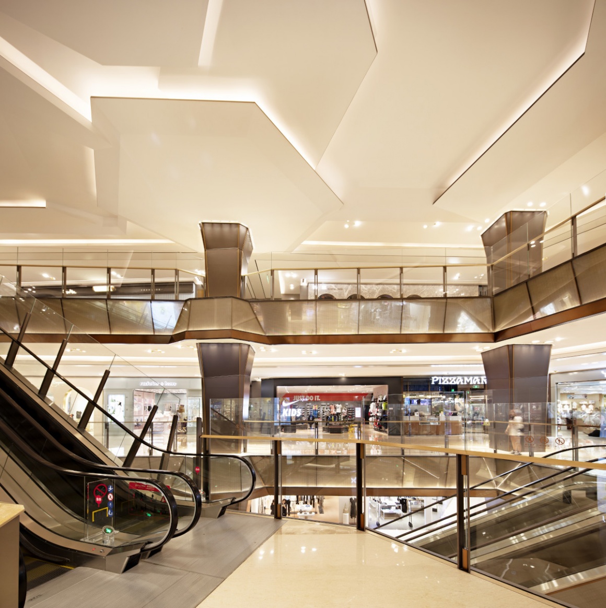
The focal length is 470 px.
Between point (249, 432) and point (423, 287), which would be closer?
point (249, 432)

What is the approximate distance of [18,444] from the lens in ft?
13.9

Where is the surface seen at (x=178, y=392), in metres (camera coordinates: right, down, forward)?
(-6.80, 4.83, 25.61)

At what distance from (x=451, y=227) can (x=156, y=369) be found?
14922mm

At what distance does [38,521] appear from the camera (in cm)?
421

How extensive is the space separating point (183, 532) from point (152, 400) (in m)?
4.10

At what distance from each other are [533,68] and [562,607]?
8426 millimetres

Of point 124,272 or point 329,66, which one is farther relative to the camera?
point 124,272

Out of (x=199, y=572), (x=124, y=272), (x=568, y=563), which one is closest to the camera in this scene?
(x=568, y=563)

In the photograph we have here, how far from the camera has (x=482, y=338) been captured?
45.8ft

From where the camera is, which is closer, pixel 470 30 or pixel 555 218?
pixel 470 30

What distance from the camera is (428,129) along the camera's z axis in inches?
407

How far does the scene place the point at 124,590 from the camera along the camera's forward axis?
12.5 ft

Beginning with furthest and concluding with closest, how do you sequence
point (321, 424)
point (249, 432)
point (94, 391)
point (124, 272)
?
1. point (124, 272)
2. point (249, 432)
3. point (321, 424)
4. point (94, 391)

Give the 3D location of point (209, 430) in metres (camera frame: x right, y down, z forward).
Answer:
(-2.07, 2.78, 10.30)

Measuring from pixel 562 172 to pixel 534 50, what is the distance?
5489 mm

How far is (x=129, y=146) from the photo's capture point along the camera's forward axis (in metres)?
10.2

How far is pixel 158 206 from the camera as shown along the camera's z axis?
1336 centimetres

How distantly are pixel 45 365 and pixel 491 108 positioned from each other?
9396 mm

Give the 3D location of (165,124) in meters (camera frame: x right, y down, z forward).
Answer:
(-2.75, -3.60, 9.36)

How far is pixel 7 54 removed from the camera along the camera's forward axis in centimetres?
769

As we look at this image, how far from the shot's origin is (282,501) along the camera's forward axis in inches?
241

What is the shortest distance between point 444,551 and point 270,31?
7.28 metres
